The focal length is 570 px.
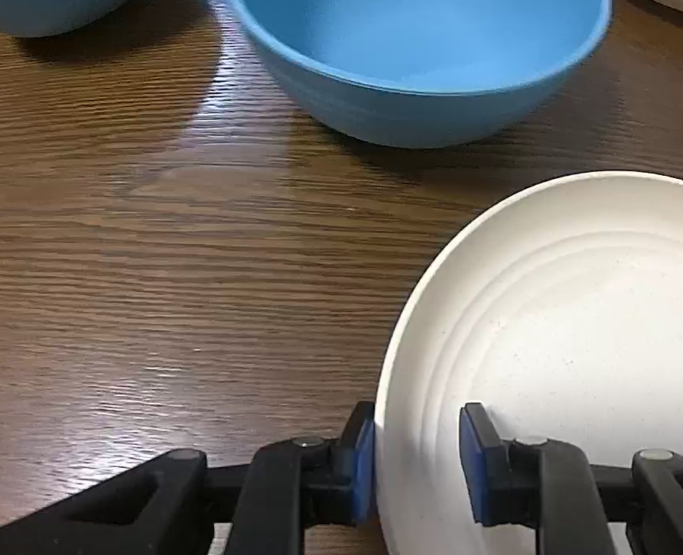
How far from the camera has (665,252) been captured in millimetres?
183

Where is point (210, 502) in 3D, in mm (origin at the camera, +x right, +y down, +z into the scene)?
(-25, 40, 97)

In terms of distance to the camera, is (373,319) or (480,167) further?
(480,167)

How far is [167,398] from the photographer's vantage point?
20.1 cm

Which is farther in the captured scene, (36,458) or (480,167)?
(480,167)

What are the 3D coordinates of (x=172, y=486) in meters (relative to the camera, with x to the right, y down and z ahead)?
(-0.028, 0.033, 0.086)

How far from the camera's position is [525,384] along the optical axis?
169 millimetres

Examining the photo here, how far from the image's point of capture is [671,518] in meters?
0.07

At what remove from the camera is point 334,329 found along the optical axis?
0.690ft

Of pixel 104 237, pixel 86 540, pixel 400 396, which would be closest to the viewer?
pixel 86 540

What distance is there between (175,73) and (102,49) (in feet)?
0.18

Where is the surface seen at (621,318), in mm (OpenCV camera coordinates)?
(93, 14, 176)

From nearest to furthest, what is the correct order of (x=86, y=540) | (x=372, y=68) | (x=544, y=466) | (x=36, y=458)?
1. (x=86, y=540)
2. (x=544, y=466)
3. (x=36, y=458)
4. (x=372, y=68)

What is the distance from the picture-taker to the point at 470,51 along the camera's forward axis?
0.819ft

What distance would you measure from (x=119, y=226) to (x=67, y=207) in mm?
31

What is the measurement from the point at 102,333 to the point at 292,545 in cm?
16.6

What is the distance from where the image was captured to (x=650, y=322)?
17.5cm

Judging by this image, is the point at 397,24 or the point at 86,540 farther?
the point at 397,24

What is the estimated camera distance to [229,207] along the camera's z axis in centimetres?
23.2

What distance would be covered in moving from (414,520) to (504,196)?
0.14m

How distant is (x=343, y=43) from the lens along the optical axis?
0.832 ft

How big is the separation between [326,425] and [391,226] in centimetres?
8.2

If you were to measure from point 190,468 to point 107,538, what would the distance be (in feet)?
0.09
